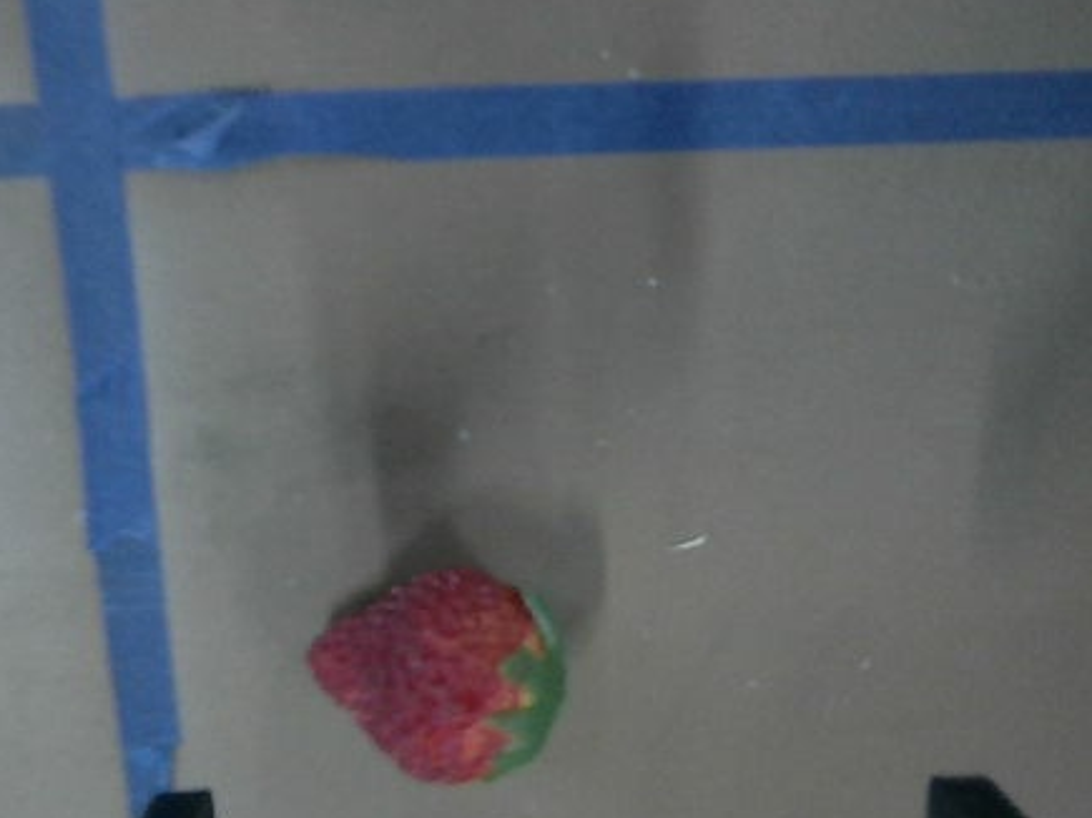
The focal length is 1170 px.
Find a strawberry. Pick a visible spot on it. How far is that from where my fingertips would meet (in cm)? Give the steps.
Where the fingertips would meet: at (564, 813), depth ≈ 16.0 cm
Strawberry: at (440, 666), depth ≈ 16.6 cm
Ahead = object depth - fingertip depth = 16.6 - 16.0 = 0.6 cm
Right of the fingertips ≈ -1.7 cm
Down from the fingertips ≈ -1.9 cm
Distance = √(ahead² + right² + down²) = √(0.6² + (-1.7)² + (-1.9)²) = 2.6 cm
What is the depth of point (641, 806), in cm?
21.1
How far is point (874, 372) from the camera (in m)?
0.18
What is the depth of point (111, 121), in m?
0.16
